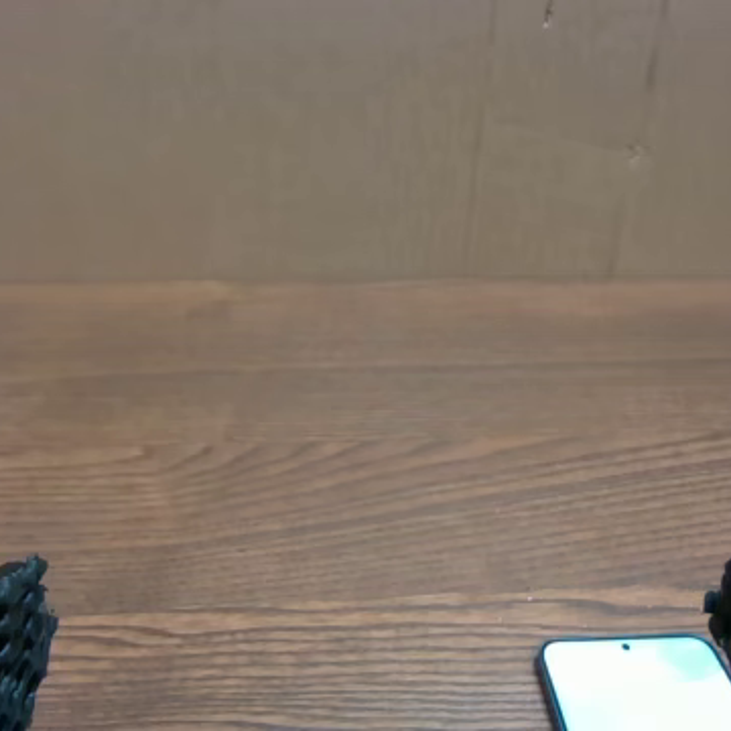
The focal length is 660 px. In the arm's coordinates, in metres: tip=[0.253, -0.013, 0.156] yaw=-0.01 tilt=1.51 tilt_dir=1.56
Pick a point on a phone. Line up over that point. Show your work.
Phone: pixel (628, 683)
Spot straight below the gripper: below the image
Offset right in the image ≈ 0.113 m
Offset up in the image ≈ 0.098 m
Image right, in the arm's axes = (cos(yaw), sin(yaw)) = (cos(-0.01), sin(-0.01)) = (1.000, -0.010)
Image up, in the arm's axes = (-sin(yaw), cos(yaw)) = (0.010, 1.000)
Move = offset right × image right + offset up × image up = 0.113 × (1.000, -0.010) + 0.098 × (0.010, 1.000) = (0.114, 0.097) m
Target = tip + move = (0.253, -0.013) + (0.114, 0.097) = (0.367, 0.084) m
Length of the move = √(0.114² + 0.097²) = 0.150 m
Lined up before the move (within 0.02 m)? 0.150 ≥ 0.02, so no
